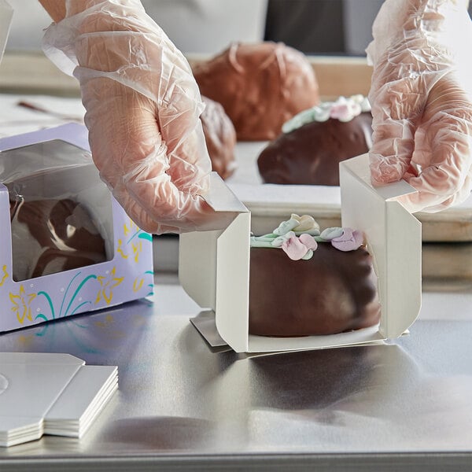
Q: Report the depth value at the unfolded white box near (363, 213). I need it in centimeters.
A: Close to 79.4 cm.
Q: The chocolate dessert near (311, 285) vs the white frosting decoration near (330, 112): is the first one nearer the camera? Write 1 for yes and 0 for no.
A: 1
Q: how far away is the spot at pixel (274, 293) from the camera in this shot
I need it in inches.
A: Roughly 29.8 in from the viewpoint.
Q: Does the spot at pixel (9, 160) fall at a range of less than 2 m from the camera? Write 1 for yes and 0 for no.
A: 1
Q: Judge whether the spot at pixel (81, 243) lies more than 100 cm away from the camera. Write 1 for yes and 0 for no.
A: 0
